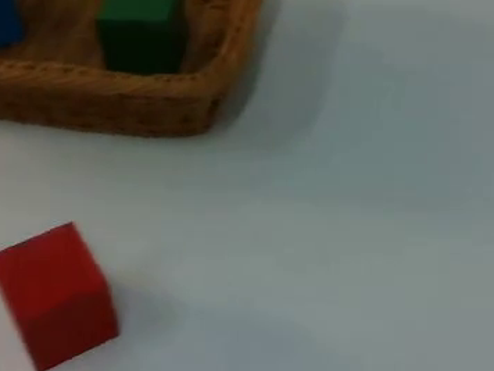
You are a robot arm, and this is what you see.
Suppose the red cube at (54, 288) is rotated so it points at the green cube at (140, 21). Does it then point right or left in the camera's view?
right

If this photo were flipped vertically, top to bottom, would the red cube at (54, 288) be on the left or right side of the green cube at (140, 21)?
left

